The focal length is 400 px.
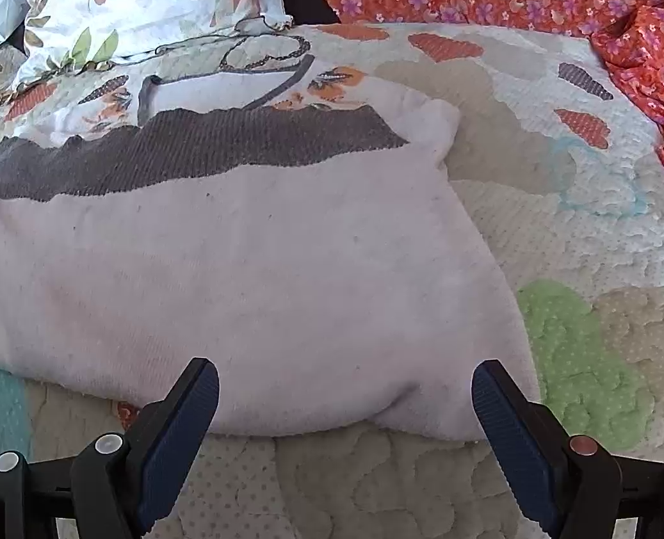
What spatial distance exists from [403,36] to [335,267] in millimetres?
365

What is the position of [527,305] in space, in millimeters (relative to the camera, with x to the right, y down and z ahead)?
(97, 19, 178)

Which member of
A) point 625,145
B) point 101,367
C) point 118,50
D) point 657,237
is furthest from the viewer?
point 118,50

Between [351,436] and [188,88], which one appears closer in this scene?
[351,436]

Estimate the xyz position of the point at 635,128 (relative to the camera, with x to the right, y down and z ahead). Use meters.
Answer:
(0.308, -0.142, 0.294)

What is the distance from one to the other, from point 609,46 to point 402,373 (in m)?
0.552

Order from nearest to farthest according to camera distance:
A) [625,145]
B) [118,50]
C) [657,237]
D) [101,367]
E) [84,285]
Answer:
1. [101,367]
2. [84,285]
3. [657,237]
4. [625,145]
5. [118,50]

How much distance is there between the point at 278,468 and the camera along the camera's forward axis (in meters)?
0.130

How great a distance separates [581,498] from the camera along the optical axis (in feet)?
0.172

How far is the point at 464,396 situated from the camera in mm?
129

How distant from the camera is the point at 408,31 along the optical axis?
1.346ft

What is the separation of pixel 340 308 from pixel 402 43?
35.7 cm

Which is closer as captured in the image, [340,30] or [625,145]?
[625,145]

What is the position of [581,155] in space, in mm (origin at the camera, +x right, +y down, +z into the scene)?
(201, -91, 263)

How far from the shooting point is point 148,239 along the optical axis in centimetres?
17.6

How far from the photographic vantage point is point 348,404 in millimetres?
132

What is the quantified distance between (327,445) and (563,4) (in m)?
0.629

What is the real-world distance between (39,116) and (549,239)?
0.536 metres

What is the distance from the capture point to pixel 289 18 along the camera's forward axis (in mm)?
437

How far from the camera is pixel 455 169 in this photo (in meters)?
0.249

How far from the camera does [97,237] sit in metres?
0.176

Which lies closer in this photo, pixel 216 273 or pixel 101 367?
pixel 101 367

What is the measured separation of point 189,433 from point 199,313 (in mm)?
74
